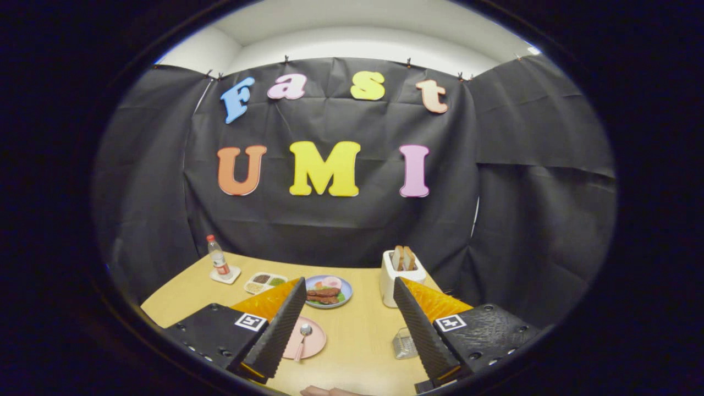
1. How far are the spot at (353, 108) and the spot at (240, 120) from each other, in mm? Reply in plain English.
The 3D distance between the spot at (353, 108) and the spot at (240, 120) comes to 680 millimeters.
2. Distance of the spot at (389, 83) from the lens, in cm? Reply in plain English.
From where the picture was taken, the spot at (389, 83) is about 82.6 centimeters away.
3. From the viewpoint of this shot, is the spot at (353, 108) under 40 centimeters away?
no
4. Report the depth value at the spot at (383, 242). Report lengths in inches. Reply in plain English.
The spot at (383, 242) has a depth from the camera of 36.2 inches.
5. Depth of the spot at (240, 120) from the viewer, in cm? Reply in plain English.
In camera coordinates, the spot at (240, 120) has a depth of 76.8 centimeters.
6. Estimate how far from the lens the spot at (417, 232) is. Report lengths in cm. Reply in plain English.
Along the camera's viewing axis, the spot at (417, 232) is 93.8 centimeters out.
